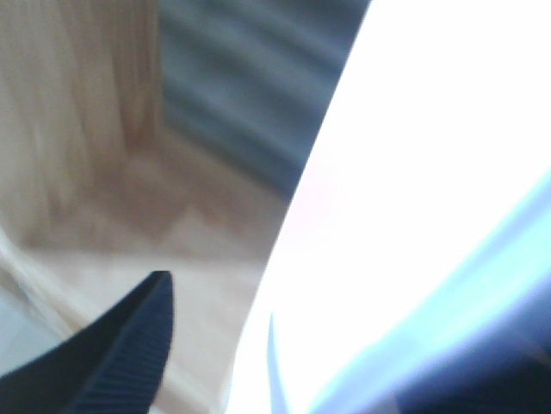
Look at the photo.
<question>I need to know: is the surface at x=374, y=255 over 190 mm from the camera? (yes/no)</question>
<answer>no</answer>
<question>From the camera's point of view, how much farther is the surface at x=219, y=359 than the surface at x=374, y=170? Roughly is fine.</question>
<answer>433 mm</answer>
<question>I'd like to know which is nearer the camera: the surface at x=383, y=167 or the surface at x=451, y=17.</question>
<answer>the surface at x=451, y=17</answer>
